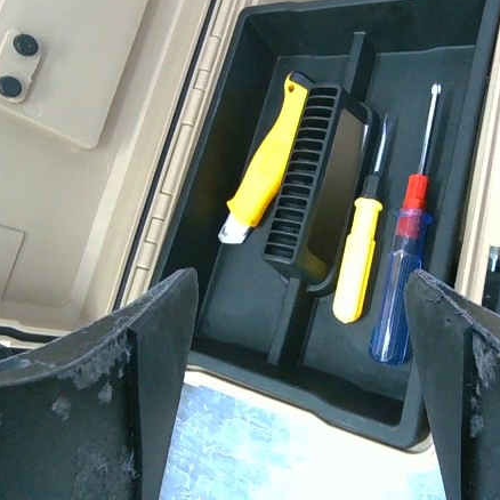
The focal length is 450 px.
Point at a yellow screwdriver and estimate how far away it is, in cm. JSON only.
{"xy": [355, 268], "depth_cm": 29.1}
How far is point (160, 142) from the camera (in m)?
0.342
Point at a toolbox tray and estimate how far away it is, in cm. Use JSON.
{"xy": [268, 339], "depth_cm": 31.9}
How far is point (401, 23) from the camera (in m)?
0.317
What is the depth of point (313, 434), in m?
0.423
